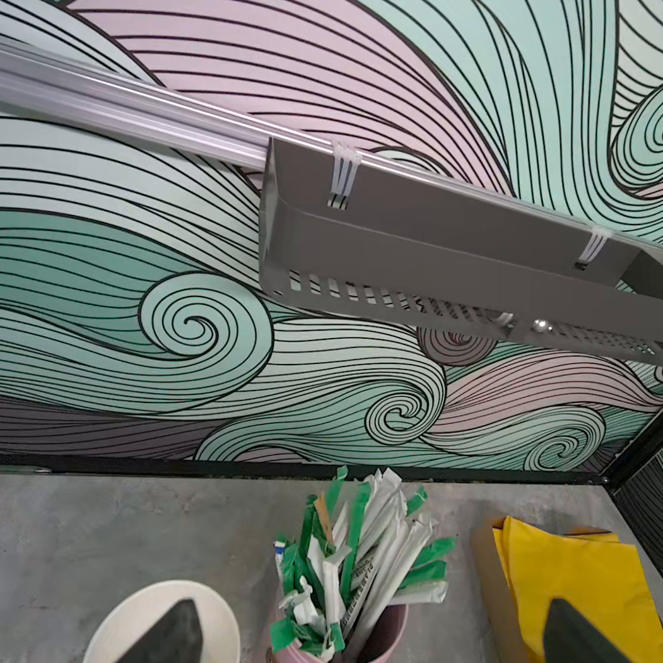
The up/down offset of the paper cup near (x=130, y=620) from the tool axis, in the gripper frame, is 172 millimetres down.
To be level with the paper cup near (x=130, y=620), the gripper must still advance 121 millimetres.
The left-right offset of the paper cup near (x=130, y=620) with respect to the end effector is 156 millimetres left.
